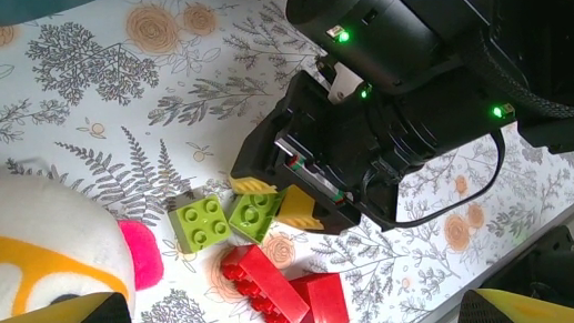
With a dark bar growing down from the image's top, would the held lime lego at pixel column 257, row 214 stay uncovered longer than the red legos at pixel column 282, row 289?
no

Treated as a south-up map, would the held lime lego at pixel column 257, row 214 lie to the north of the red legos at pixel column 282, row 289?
no

